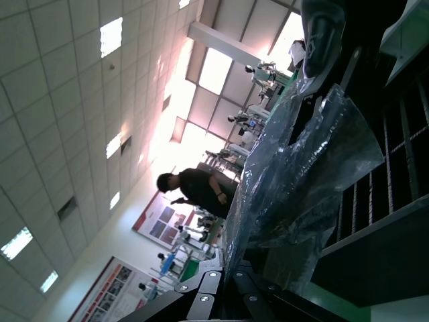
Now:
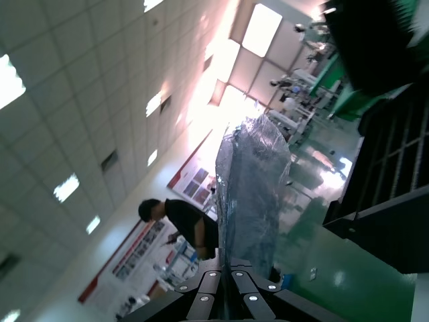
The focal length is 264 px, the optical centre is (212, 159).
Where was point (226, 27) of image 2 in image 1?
[182, 68]
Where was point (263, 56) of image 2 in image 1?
[219, 94]
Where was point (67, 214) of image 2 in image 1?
[17, 273]
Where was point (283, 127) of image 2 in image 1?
[244, 159]
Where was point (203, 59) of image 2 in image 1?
[162, 99]
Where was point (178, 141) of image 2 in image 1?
[141, 180]
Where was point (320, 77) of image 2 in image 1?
[273, 110]
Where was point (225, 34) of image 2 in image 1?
[181, 75]
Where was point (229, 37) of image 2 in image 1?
[185, 78]
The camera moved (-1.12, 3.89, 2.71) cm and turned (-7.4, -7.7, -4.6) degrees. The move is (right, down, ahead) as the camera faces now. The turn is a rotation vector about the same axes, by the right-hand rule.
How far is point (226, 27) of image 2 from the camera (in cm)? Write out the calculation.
In image 1: (182, 68)
Lens distortion: small
Without the rotation = (182, 68) rotated by (7.4, 7.7, 4.6) degrees = (226, 28)
Parallax in y = 28 - 27 = 1 px, too small to triangulate
Estimated depth ≈ 756.4 cm
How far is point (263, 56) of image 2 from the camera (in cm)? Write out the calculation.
In image 1: (219, 94)
Lens distortion: small
Without the rotation = (219, 94) rotated by (7.4, 7.7, 4.6) degrees = (263, 57)
Parallax in y = 57 - 56 = 1 px, too small to triangulate
Estimated depth ≈ 812.2 cm
